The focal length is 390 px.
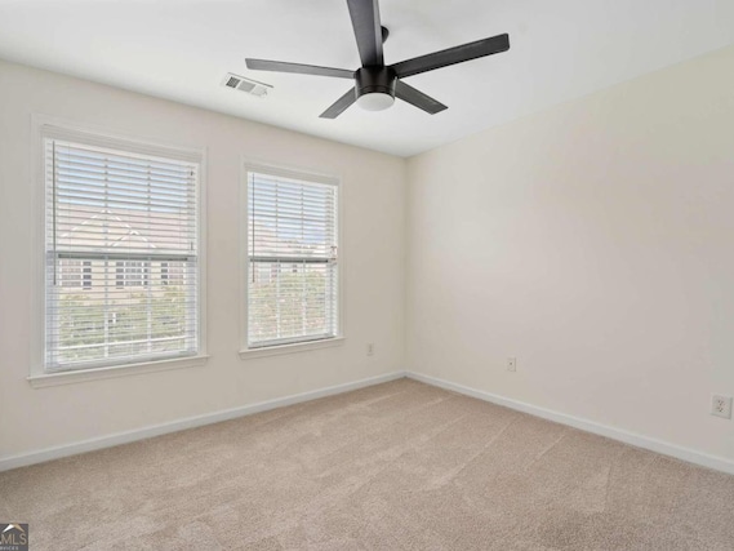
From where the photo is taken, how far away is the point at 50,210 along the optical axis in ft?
8.12

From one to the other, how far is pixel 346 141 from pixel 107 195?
85.5 inches

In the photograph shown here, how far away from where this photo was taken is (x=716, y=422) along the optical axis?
2.42 m

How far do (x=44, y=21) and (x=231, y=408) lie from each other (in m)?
2.80

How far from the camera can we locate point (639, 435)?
2.71 metres

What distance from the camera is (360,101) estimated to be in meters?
2.10

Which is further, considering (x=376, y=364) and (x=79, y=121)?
(x=376, y=364)

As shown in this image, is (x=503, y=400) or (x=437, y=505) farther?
(x=503, y=400)

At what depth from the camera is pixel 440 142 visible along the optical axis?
13.1 ft

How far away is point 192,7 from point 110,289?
1881 millimetres

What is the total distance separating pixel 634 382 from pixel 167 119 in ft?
12.8

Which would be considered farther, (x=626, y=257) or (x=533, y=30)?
(x=626, y=257)

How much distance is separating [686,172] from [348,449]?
287 cm

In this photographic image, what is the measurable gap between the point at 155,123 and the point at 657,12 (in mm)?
3193

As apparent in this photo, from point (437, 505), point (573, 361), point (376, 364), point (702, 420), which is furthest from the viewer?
point (376, 364)

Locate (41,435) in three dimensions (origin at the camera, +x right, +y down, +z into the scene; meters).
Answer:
(-2.10, 1.03, 2.44)

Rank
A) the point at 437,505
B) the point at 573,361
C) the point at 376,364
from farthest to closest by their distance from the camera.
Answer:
the point at 376,364
the point at 573,361
the point at 437,505

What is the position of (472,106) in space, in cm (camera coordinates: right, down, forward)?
(85, -136, 313)

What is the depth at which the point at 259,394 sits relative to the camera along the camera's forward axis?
11.1 feet

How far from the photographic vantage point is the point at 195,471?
2346 mm

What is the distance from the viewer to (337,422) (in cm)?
313

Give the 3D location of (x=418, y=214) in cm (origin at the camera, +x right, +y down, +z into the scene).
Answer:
(58, -69, 438)

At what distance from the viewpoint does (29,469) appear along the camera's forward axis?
7.68ft
